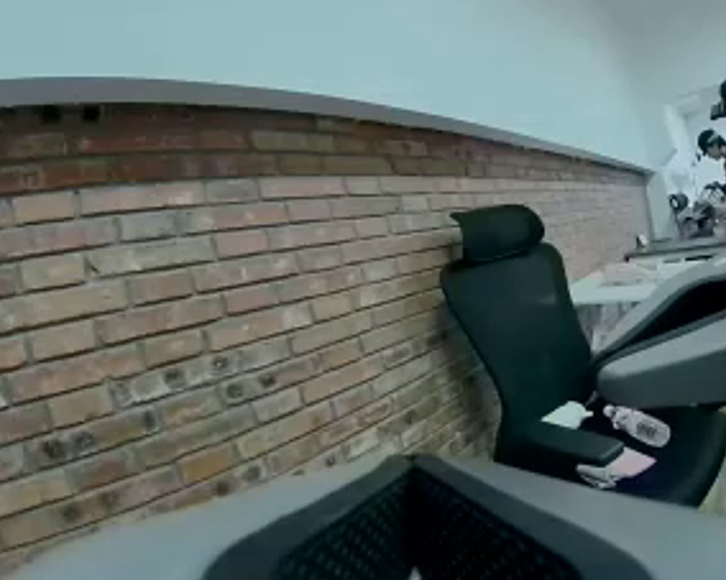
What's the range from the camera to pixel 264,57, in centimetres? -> 70.4
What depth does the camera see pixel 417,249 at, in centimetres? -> 113.2
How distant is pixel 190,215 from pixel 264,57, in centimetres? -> 35.7
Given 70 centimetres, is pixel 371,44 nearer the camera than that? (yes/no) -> No
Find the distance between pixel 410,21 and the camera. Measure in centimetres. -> 98.9
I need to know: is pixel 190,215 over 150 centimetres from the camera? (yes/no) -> No
